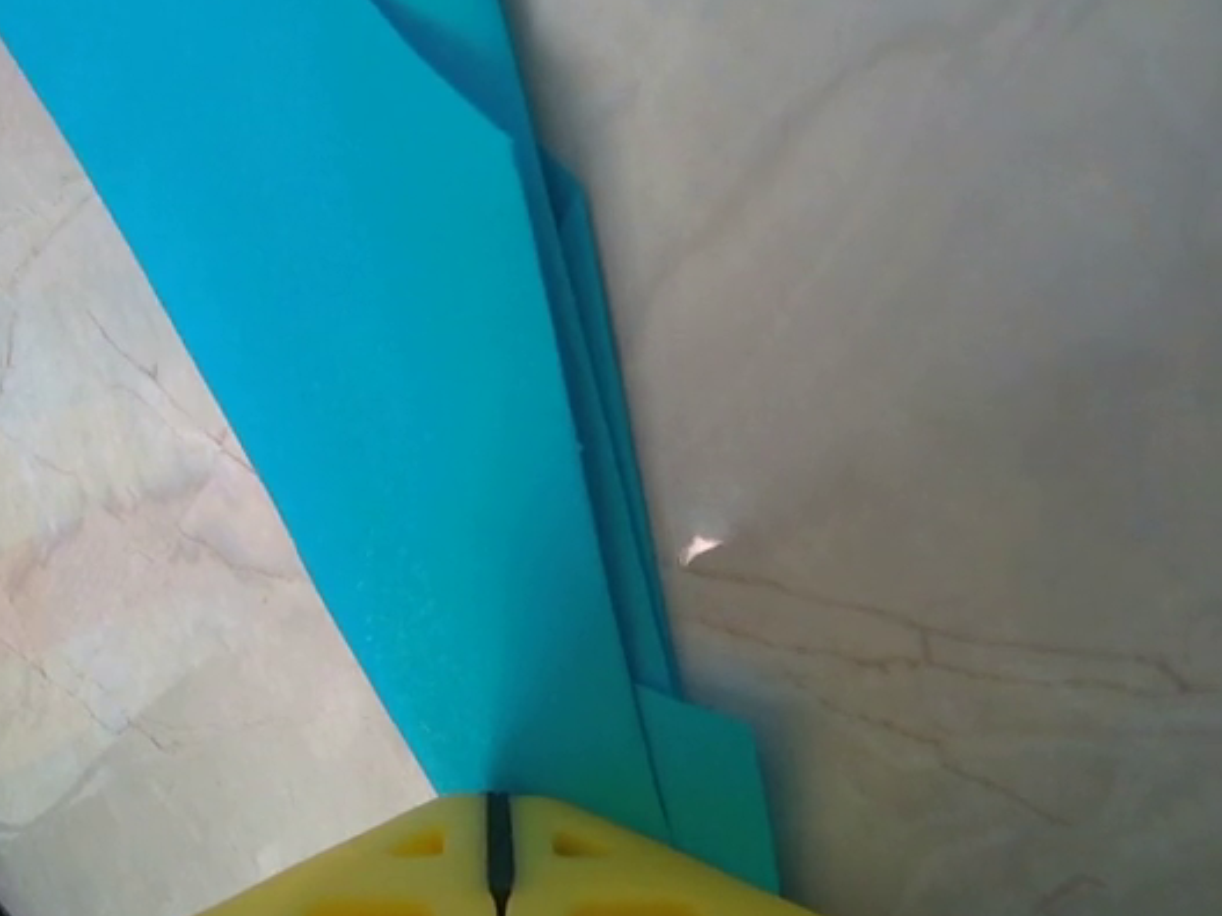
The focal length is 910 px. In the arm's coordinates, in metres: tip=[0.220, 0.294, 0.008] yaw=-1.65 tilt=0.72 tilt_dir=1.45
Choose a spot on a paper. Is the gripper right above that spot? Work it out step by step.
Paper: pixel (360, 339)
Where the gripper would land: (523, 831)
Error right in the image ≈ -0.016 m
Error up in the image ≈ 0.050 m
Image right, in the arm's axes = (cos(yaw), sin(yaw)) = (cos(-1.65), sin(-1.65)) = (-0.079, -0.997)
Image up, in the arm's axes = (-sin(yaw), cos(yaw)) = (0.997, -0.079)
Move = error right · image right + error up · image up = -0.016 · (-0.079, -0.997) + 0.050 · (0.997, -0.079) = (0.051, 0.012) m
Target = tip + move = (0.220, 0.294) + (0.051, 0.012) = (0.271, 0.306) m
Length of the move = √(0.051² + 0.012²) = 0.052 m
Lined up (within 0.02 m)? 0.052 ≥ 0.02, so no
